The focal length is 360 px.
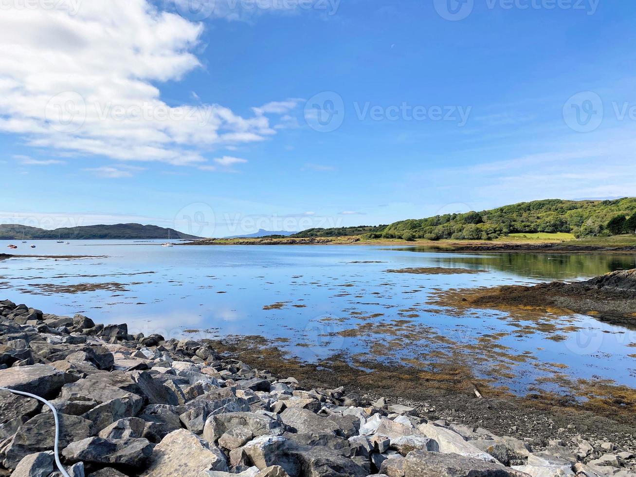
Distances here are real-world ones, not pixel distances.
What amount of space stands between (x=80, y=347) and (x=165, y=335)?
309 inches

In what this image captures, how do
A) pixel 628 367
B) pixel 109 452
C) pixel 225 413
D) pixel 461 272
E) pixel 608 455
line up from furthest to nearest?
pixel 461 272 → pixel 628 367 → pixel 608 455 → pixel 225 413 → pixel 109 452

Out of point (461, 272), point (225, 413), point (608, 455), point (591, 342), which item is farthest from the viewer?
point (461, 272)

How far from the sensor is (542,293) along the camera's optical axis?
2383 cm

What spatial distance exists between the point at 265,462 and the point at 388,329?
12.5 metres

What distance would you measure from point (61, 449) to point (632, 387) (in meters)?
12.4

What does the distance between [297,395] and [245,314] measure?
1193 centimetres

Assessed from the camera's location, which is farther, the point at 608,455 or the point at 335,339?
the point at 335,339

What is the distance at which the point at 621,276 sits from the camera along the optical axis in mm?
23484

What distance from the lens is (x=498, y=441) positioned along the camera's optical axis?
20.7 feet

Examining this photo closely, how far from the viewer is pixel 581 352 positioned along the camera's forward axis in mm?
12289

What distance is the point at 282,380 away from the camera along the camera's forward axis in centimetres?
958

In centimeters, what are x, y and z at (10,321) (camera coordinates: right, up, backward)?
(-1063, -289, -1241)

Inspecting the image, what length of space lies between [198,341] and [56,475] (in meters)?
11.2

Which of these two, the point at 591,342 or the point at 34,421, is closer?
the point at 34,421

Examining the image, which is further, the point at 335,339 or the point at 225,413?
the point at 335,339

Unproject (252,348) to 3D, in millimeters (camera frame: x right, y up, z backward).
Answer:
(-2438, -4103, -13406)

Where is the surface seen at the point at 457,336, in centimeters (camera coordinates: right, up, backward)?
(560, -394, -1442)

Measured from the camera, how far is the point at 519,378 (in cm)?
1004

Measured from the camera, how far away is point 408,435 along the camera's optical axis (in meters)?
5.11

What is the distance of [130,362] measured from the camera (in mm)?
8078

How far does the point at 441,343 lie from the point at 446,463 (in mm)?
10432

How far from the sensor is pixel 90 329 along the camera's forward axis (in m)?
13.8
